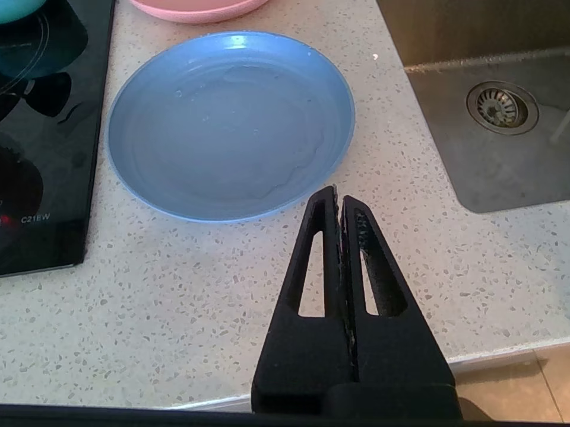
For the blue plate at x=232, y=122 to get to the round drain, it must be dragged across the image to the right.
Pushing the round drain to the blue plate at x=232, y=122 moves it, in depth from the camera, closer
